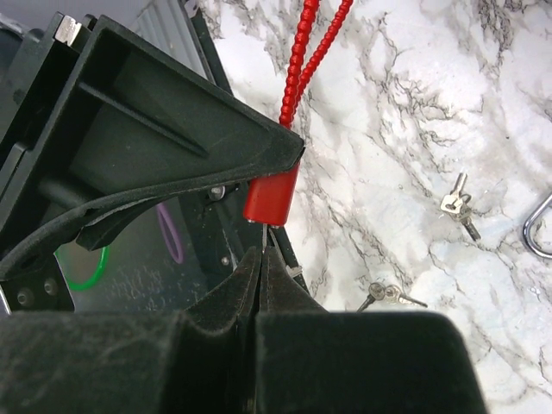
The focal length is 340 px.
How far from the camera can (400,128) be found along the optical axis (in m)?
0.371

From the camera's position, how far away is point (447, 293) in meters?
0.340

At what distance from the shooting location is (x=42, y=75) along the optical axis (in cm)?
11.7

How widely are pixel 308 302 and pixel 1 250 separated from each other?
113mm

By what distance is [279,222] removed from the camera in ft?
0.450

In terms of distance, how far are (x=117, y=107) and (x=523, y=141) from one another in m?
0.349

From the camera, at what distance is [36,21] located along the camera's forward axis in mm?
548

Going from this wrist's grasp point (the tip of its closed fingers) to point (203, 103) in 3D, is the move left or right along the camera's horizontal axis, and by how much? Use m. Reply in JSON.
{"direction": "left", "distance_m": 0.021}

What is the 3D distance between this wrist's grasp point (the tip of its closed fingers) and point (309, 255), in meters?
0.275

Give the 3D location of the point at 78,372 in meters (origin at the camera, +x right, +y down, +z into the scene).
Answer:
(-0.018, 0.015, 0.031)

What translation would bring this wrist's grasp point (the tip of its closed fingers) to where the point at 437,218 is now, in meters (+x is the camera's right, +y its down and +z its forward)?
(0.171, -0.010, 0.199)

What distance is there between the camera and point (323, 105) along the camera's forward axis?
41.9 centimetres

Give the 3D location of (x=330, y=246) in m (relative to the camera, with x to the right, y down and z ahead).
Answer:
(0.062, 0.045, 0.404)

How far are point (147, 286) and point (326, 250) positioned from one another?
1.053 ft

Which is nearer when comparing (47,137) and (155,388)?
(155,388)

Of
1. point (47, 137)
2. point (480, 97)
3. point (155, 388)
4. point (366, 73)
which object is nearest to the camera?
point (155, 388)

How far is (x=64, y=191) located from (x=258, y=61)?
40.6 centimetres

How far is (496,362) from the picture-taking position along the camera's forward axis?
1.037ft

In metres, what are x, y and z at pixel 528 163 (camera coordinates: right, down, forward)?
(0.233, -0.042, 0.312)

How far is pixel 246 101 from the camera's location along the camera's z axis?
1.569 feet

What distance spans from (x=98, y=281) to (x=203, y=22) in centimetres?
49.2

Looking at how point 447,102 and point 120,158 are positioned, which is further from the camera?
point 447,102

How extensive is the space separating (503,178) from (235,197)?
31.8cm

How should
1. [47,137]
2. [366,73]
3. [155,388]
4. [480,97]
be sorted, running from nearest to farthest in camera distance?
[155,388] → [47,137] → [480,97] → [366,73]

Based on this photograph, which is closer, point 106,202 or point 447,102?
point 106,202

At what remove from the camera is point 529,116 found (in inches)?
12.35

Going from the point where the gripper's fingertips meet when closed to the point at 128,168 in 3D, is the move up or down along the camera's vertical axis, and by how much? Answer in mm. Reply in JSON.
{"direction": "up", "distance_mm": 35}
